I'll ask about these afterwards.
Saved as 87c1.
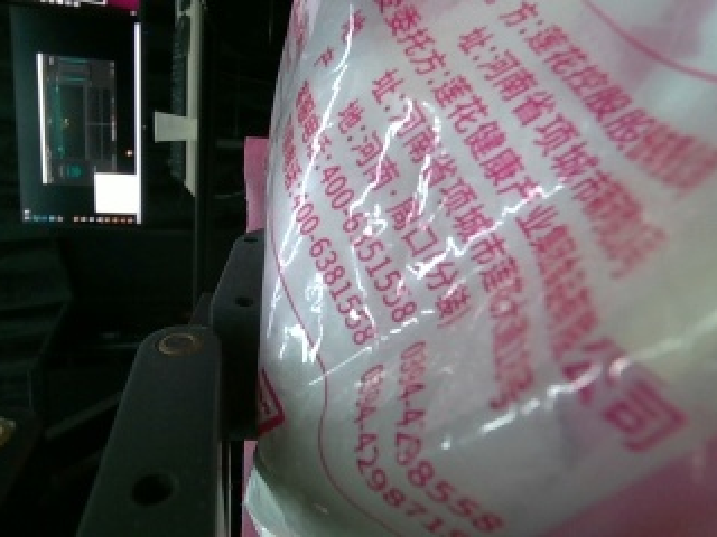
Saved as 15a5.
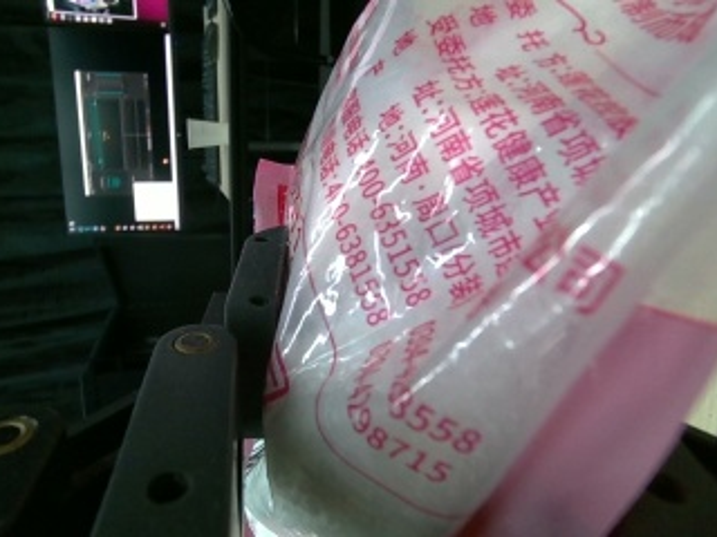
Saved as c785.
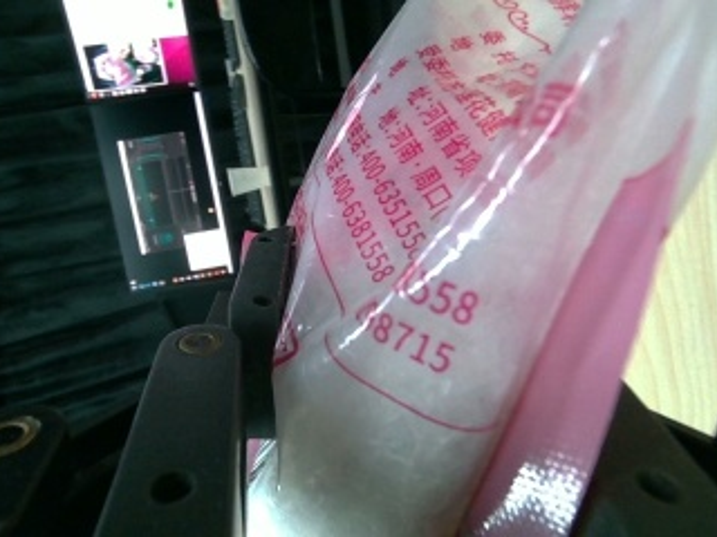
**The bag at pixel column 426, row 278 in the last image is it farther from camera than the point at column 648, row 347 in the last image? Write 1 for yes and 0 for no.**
0

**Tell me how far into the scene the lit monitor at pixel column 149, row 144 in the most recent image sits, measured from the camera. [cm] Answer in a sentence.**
It's roughly 172.0 centimetres from the lens.

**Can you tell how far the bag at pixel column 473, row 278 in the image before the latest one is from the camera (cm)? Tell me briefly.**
Around 6.4 centimetres.

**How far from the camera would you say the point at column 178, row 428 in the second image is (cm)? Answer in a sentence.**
That's 5.9 centimetres.

